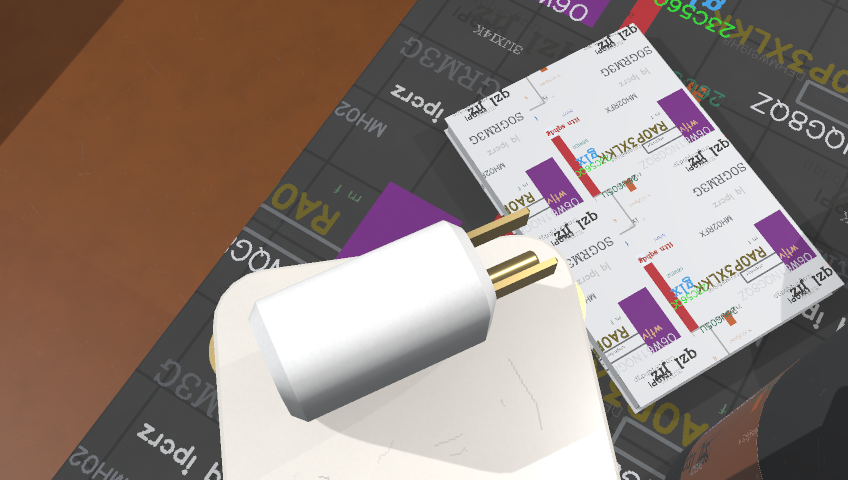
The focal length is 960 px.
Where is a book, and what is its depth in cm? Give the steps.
Pixel: (643, 212)
Endpoints: (548, 66), (740, 349)
Apparent size = √((740 - 548)² + (349 - 66)²) = 342 px
Real size ≈ 20.1 cm
Distance from the camera = focal length × real size / apparent size = 960 × 20.1 / 342 = 56.4 cm
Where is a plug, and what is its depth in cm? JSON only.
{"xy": [386, 314], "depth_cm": 18.8}
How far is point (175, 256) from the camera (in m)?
1.425
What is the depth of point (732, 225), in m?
0.539
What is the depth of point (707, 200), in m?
0.545
